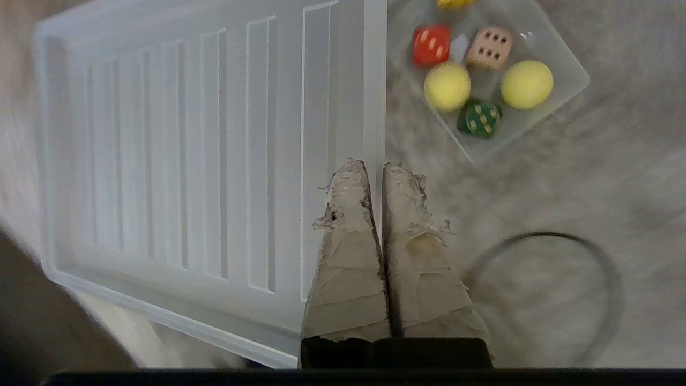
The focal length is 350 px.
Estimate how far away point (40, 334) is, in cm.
75.7
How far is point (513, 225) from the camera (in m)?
0.569
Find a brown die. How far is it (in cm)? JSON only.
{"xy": [489, 49], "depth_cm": 47.6}
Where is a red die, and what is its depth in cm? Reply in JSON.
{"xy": [431, 44], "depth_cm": 48.8}
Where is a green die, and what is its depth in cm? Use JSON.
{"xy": [478, 119], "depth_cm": 49.6}
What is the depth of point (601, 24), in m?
0.496
